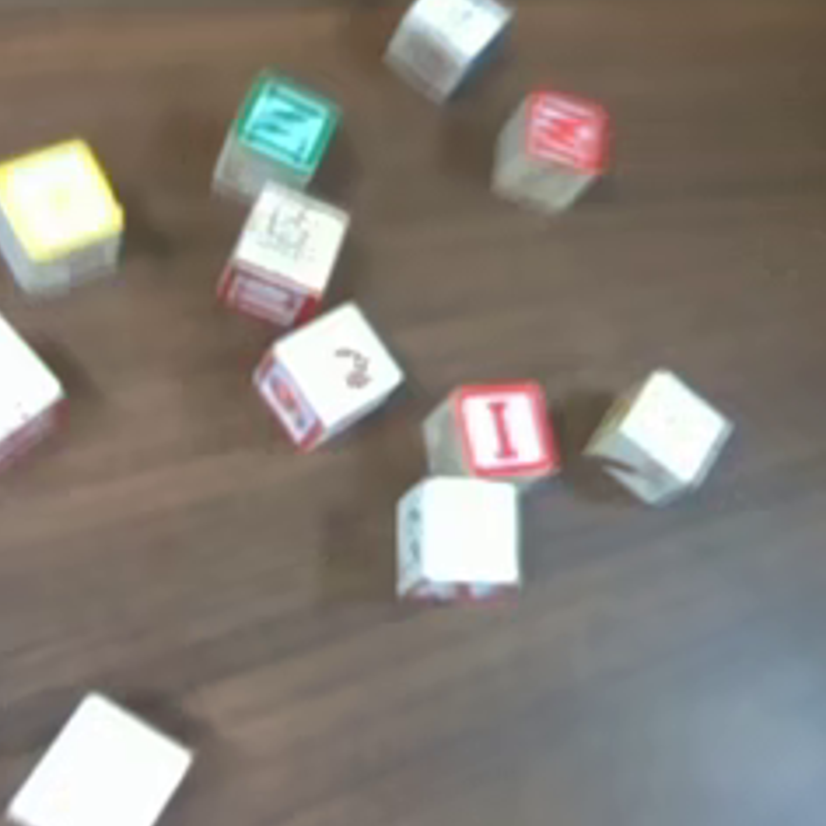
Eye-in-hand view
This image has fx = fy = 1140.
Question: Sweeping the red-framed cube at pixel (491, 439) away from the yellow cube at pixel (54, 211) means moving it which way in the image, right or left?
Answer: right

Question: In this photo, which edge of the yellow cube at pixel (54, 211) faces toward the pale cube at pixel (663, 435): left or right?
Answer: right

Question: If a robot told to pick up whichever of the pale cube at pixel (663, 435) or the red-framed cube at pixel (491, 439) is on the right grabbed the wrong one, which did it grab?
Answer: the red-framed cube

